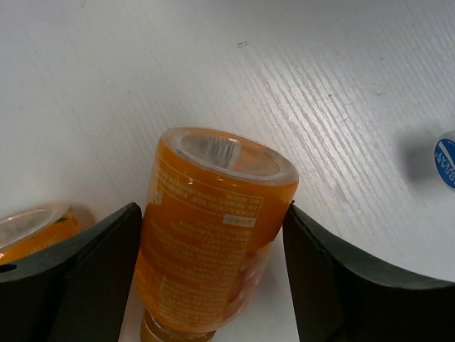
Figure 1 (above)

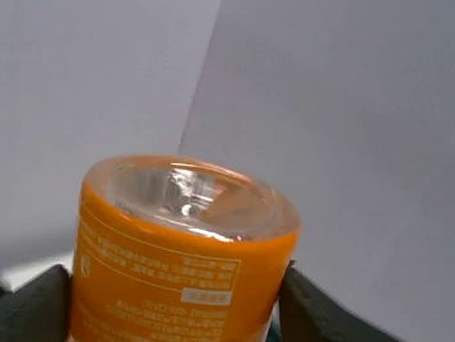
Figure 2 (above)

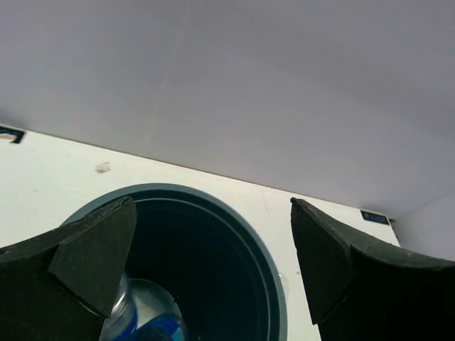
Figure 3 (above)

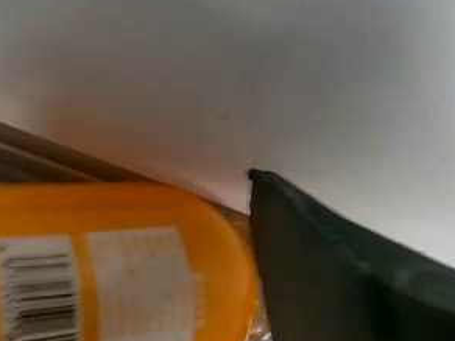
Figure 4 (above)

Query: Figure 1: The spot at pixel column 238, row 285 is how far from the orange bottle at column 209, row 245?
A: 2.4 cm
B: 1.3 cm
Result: A
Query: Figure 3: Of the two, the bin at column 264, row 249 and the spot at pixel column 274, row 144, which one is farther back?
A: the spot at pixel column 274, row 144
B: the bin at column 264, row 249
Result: A
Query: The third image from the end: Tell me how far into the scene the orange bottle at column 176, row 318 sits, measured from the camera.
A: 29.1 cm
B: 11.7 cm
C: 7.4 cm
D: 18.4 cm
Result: B
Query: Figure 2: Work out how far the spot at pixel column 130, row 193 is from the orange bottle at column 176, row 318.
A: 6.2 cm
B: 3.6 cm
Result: B
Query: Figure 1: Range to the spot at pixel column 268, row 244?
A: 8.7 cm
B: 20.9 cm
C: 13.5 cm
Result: C
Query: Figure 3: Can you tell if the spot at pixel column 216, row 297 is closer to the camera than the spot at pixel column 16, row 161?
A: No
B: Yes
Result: B
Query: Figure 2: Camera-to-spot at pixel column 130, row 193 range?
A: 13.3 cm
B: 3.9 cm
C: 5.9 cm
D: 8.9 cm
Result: A
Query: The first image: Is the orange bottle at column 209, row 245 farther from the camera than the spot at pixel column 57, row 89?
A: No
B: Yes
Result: A
